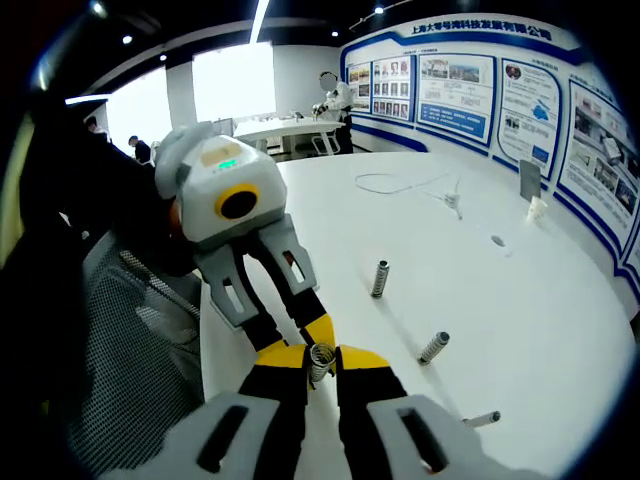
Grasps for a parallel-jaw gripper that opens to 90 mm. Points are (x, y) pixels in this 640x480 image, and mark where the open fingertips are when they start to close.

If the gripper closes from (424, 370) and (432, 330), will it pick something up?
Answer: Yes

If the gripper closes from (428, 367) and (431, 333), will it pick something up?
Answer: Yes

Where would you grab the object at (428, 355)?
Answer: [[426, 367], [434, 333]]

